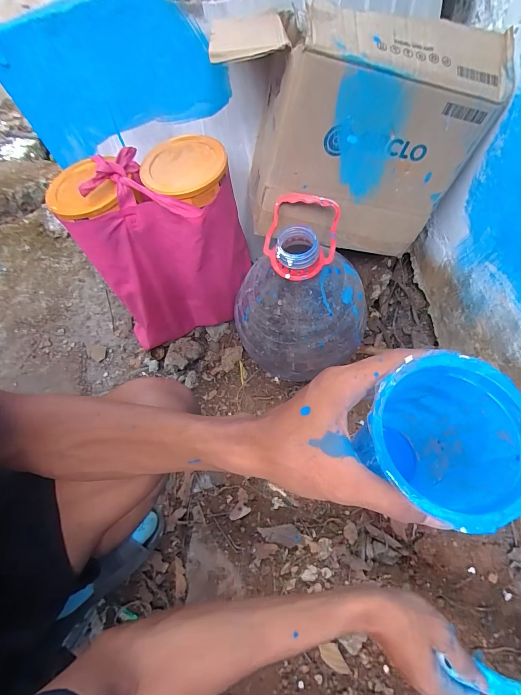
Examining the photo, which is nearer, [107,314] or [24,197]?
[107,314]

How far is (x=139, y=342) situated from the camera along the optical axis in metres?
0.763

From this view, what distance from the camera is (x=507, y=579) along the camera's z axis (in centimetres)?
45.8

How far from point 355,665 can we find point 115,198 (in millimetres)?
714

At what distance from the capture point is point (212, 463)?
0.802 feet

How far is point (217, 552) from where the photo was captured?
54.8 cm

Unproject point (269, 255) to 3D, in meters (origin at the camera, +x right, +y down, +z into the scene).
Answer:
(0.014, -0.134, 0.498)

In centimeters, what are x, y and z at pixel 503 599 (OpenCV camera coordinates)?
(32.2, 33.3, 45.2)

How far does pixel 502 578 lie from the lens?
1.512 feet

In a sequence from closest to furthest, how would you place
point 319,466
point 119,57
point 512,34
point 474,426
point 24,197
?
point 319,466 → point 474,426 → point 512,34 → point 119,57 → point 24,197

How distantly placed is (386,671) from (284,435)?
45.7 cm

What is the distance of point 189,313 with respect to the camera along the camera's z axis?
711 millimetres

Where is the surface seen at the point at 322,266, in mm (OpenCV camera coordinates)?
(89, -116, 492)

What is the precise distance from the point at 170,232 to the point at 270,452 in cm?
41.4

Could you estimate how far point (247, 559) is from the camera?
53.8 centimetres

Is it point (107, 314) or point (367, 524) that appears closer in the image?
point (367, 524)

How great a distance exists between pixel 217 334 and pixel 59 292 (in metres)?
0.424

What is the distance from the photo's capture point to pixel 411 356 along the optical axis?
0.208 meters

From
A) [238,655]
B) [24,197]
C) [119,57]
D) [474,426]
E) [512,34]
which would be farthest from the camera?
[24,197]

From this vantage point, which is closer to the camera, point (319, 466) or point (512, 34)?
point (319, 466)

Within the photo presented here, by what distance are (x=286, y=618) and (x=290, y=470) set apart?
0.748ft

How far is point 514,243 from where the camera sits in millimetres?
443
